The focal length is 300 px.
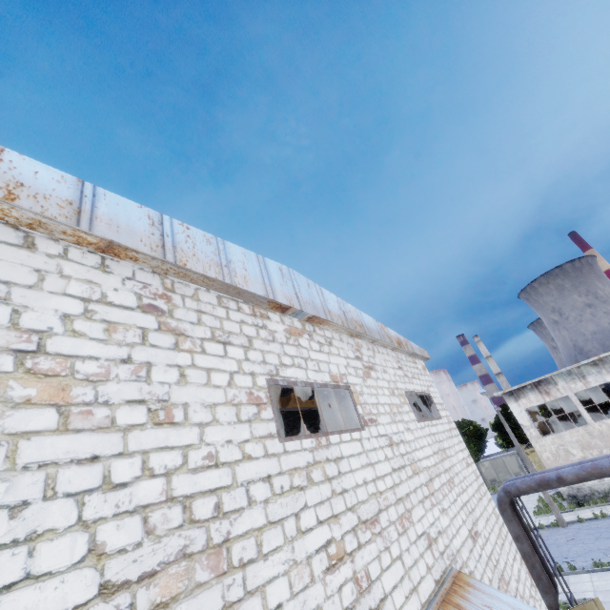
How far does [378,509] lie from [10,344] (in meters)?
6.09

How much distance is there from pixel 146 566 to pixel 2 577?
1.01 m

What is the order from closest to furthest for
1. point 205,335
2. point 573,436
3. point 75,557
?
point 75,557 < point 205,335 < point 573,436

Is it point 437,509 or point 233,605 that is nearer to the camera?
point 233,605

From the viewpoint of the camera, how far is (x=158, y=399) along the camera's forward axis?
3.57 metres

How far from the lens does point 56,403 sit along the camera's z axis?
2812 millimetres

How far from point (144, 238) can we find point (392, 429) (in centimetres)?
711

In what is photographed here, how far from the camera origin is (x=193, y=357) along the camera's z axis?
4262 mm

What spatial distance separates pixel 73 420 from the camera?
9.34ft

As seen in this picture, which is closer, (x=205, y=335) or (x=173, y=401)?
(x=173, y=401)

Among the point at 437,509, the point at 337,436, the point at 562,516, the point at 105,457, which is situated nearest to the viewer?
the point at 105,457

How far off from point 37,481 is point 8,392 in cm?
79

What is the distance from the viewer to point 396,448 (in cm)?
750

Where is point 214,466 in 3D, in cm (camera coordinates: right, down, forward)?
(-108, 195, 367)

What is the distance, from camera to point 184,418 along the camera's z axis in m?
3.69

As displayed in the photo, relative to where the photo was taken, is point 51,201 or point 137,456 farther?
point 51,201

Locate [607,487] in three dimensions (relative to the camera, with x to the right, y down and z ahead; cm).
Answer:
(2428, 1464, 2447)

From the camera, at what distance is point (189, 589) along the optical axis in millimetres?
2855

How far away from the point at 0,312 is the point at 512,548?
14.6 meters

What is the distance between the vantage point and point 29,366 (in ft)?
9.18

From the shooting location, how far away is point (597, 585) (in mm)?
14500

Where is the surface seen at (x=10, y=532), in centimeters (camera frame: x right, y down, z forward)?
(-214, 165, 222)

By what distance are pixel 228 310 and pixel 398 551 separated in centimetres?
533
